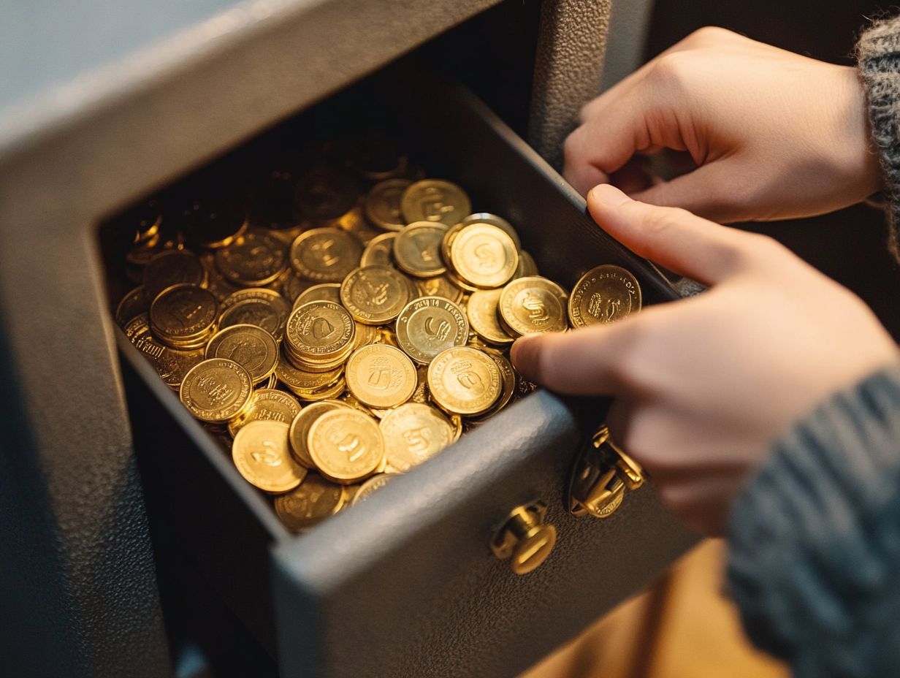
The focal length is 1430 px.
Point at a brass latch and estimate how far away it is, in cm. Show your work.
Position in the image: (602, 477)
Edges: (585, 515), (616, 446)
Size in the image = √((616 - 585)² + (515 - 446)²) = 76 px
Actual size ≈ 2.0 cm
Depth = focal length × actual size / size in the image = 1430 × 2.0 / 76 = 37.6 cm
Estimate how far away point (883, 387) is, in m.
0.322
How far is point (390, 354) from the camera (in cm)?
43.8
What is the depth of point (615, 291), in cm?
40.9
